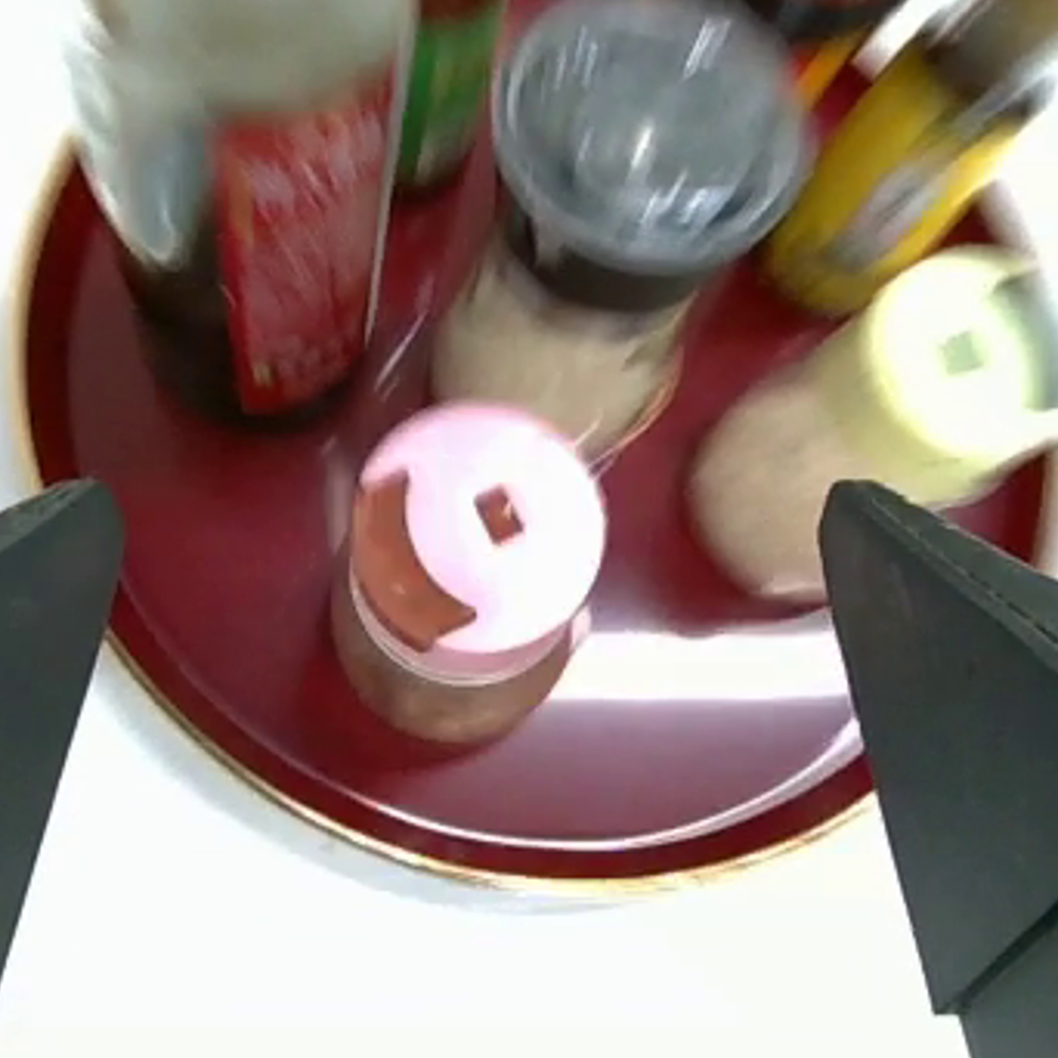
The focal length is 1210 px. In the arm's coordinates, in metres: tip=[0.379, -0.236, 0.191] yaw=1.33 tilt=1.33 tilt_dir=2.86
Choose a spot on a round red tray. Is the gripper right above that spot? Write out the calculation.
Round red tray: at (694, 747)
Going straight down, the gripper lands at: (397, 649)
Gap right in the picture ≈ 0.090 m
Gap up in the picture ≈ -0.002 m
Picture right, in the arm's axes = (cos(yaw), sin(yaw)) = (cos(1.33), sin(1.33)) = (0.238, 0.971)
Picture up, in the arm's axes = (-sin(yaw), cos(yaw)) = (-0.971, 0.238)
Move = gap right × picture right + gap up × picture up = 0.090 × (0.238, 0.971) + (-0.002) × (-0.971, 0.238) = (0.023, 0.087) m
Target = tip + move = (0.379, -0.236) + (0.023, 0.087) = (0.402, -0.149) m
Length of the move = √(0.023² + 0.087²) = 0.090 m
Lined up (within 0.02 m)? 0.090 ≥ 0.02, so no
